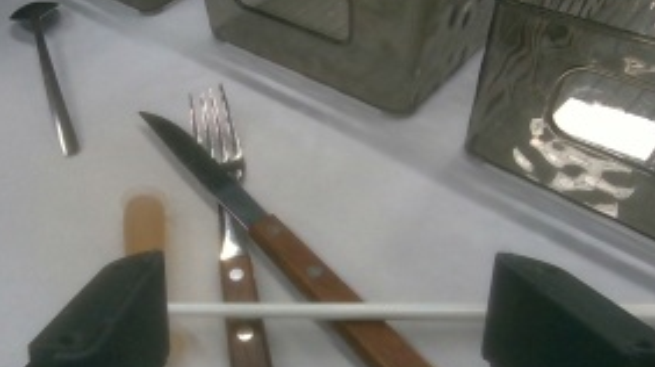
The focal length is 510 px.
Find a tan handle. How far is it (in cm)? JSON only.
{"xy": [142, 228], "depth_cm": 21.5}
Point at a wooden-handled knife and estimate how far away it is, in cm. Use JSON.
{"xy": [312, 279], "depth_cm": 19.5}
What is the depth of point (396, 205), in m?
0.23
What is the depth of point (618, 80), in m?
0.17
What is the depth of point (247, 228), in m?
0.22
